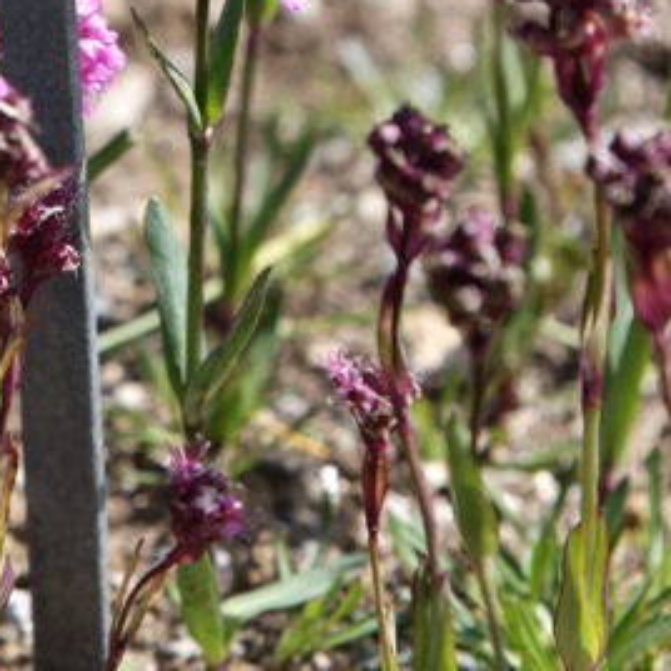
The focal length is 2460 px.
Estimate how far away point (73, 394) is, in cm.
35.6
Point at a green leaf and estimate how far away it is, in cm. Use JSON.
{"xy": [169, 289], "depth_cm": 36.0}
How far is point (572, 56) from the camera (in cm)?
30.6
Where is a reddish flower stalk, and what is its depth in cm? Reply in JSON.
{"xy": [409, 236], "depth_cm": 30.2}
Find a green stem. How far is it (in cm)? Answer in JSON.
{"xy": [196, 179], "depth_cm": 34.4}
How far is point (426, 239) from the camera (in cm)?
30.3
